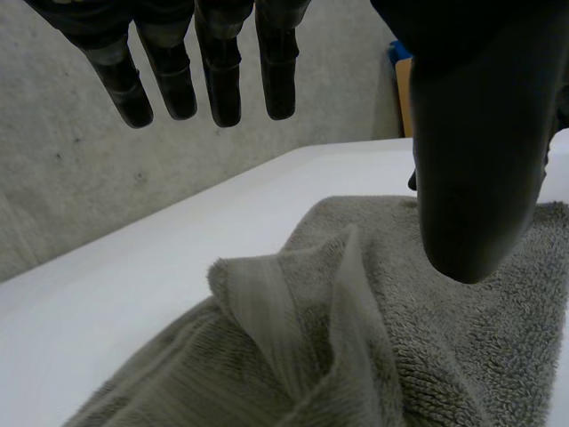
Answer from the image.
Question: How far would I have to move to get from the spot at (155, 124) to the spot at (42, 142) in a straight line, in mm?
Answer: ~193 millimetres

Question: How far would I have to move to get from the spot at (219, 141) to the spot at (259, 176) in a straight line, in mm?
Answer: ~122 millimetres

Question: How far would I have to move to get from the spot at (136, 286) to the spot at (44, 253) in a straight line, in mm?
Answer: ~251 millimetres

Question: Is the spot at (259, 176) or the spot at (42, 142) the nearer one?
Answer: The spot at (42, 142) is closer to the camera.

